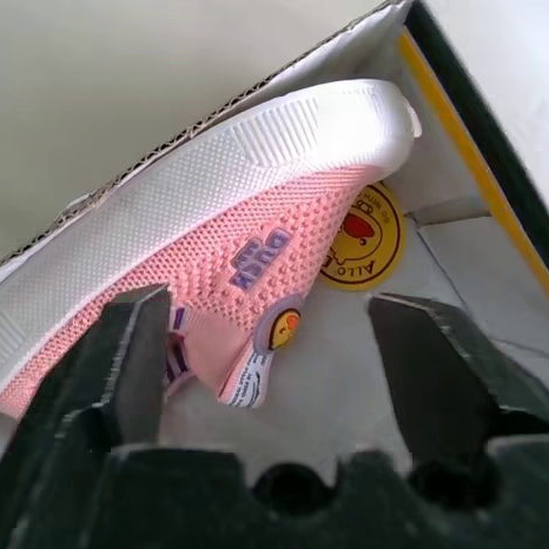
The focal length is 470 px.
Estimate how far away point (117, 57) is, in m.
0.189
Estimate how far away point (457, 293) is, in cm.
19.1
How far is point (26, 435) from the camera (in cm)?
6.4
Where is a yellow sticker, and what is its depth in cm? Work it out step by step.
Location: (368, 240)
Opposite edges: (346, 289), (392, 198)
Apparent span = √((392 - 346)² + (289 - 198)²) = 102 px
Real span ≈ 4.1 cm
Depth = focal length × real span / apparent span = 470 × 4.1 / 102 = 18.9 cm
